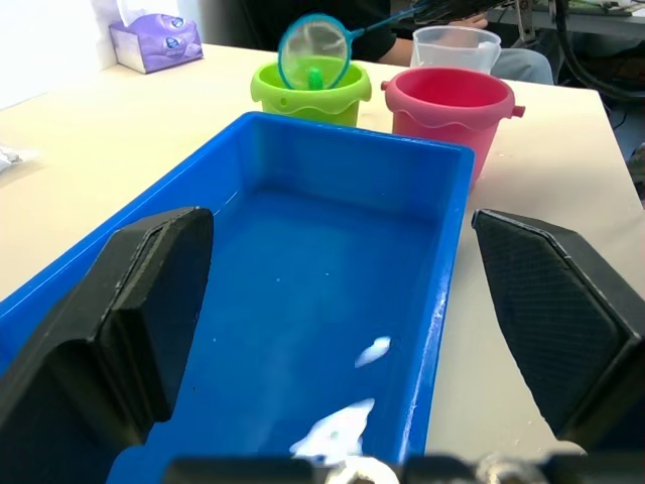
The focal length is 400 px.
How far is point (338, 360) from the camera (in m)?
0.228
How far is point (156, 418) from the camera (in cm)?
6.9
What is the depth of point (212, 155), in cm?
30.5
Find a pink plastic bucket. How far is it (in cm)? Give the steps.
Position in the image: (437, 91)
Opposite edges: (397, 74), (493, 136)
Span in pixels = sqrt((493 - 397)^2 + (136 - 74)^2) = 114 px
True span: about 10.9 cm
Depth = focal length * true span / span in pixels = 400 * 10.9 / 114 = 38.2 cm
